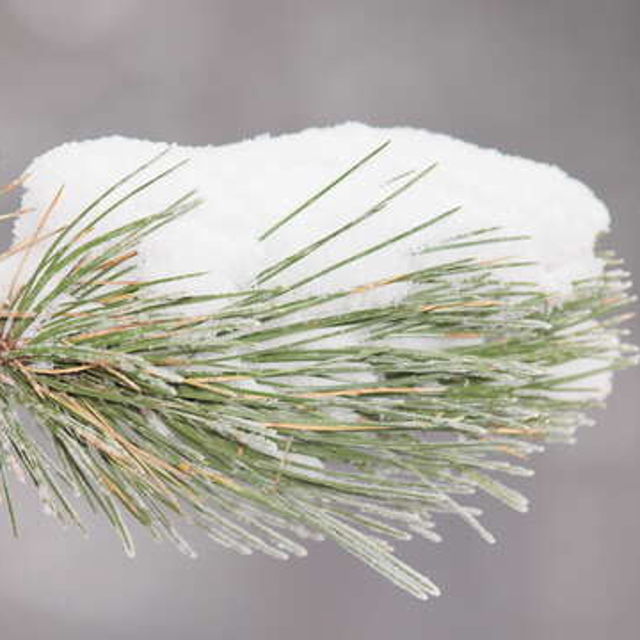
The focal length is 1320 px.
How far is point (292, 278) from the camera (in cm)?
31.5
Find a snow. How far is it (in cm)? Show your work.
Location: (290, 182)
Edges: (24, 203), (605, 214)
Size in the image = sqrt((605 - 24)^2 + (214 - 203)^2) = 581 px
Real size ≈ 14.5 cm
Distance = focal length * real size / size in the image = 1320 * 14.5 / 581 = 32.9 cm
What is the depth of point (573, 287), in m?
0.359
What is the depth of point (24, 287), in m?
0.317
